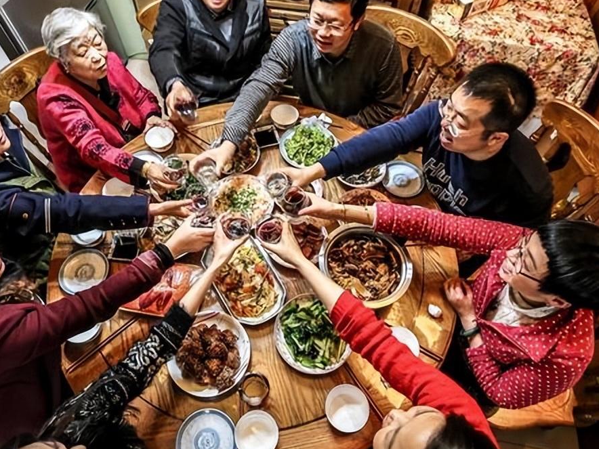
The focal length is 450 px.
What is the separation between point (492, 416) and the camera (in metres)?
2.30

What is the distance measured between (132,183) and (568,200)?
2532mm

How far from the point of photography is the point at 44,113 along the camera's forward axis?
6.57 ft

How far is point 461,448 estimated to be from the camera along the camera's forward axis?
43.7 inches

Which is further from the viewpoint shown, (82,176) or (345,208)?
(82,176)

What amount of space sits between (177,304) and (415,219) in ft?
3.03

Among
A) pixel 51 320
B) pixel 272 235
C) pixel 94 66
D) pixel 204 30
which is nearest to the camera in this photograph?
pixel 51 320

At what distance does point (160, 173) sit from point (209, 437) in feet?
3.45

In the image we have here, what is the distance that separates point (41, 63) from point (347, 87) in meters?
1.65

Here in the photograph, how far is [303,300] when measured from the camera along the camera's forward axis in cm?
162

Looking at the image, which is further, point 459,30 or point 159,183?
point 459,30

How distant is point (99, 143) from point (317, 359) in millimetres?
1340

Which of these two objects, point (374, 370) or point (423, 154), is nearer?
point (374, 370)

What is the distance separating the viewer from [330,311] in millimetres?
1501

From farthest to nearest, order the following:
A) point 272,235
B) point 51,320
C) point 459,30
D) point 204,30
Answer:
point 459,30, point 204,30, point 272,235, point 51,320

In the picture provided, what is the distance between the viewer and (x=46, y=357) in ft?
5.30

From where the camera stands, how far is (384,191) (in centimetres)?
198

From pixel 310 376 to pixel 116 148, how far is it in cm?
133

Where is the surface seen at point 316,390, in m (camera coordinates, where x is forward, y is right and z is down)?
(1.48, 0.05, 0.54)

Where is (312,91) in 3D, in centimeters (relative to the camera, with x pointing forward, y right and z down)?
(250, 7, -74)

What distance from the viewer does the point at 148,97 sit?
248cm

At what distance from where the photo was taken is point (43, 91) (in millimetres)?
1980

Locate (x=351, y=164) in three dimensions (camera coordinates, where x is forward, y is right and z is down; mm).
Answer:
(1915, 211, -252)
